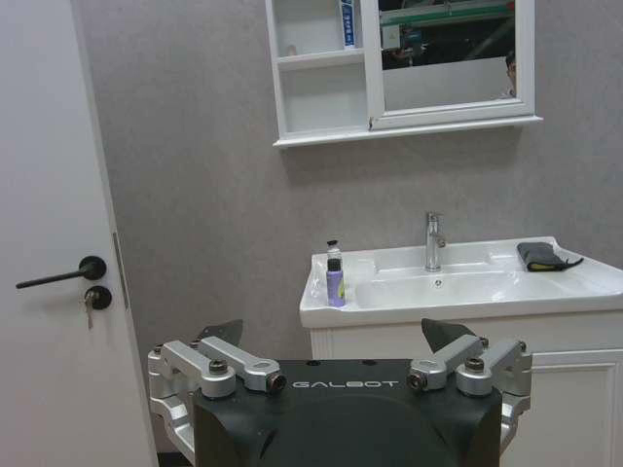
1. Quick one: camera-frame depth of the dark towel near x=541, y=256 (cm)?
112.5
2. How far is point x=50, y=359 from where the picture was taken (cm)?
81.9
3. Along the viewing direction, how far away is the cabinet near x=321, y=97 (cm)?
123.6
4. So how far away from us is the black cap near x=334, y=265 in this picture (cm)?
95.9
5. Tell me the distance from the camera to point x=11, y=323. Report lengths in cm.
80.4
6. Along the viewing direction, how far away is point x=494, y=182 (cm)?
124.6
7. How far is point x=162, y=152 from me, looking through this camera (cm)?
130.3
